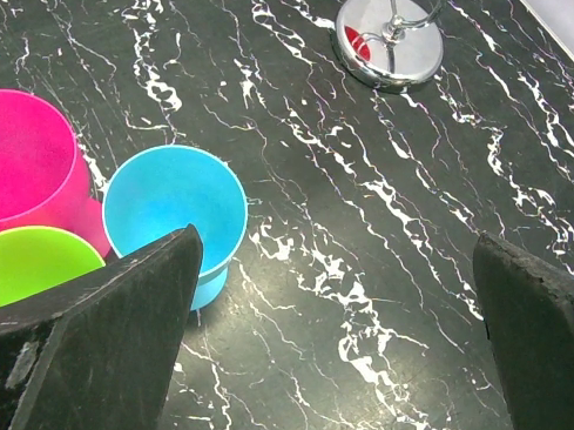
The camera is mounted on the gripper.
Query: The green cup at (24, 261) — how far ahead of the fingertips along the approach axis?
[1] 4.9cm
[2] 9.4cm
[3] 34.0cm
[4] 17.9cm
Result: 1
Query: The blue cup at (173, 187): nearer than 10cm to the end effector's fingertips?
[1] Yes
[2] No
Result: 2
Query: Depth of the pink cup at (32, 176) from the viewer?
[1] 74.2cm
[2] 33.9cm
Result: 2
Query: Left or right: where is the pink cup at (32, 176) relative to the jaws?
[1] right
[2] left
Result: 2
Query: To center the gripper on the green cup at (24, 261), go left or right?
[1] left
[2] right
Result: 1
